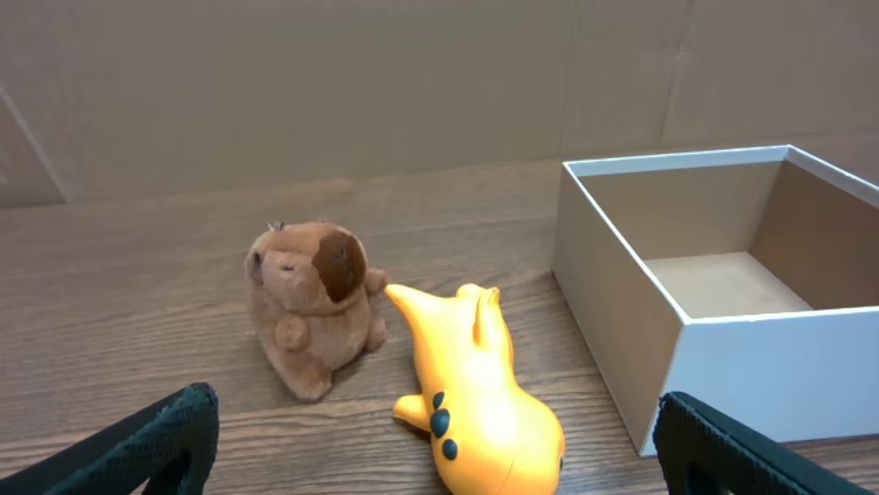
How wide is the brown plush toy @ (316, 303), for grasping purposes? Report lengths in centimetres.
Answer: 8.9 centimetres
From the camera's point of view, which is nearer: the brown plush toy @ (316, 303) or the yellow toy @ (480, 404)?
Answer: the yellow toy
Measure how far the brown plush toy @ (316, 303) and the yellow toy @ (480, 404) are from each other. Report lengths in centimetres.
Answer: 11.2 centimetres
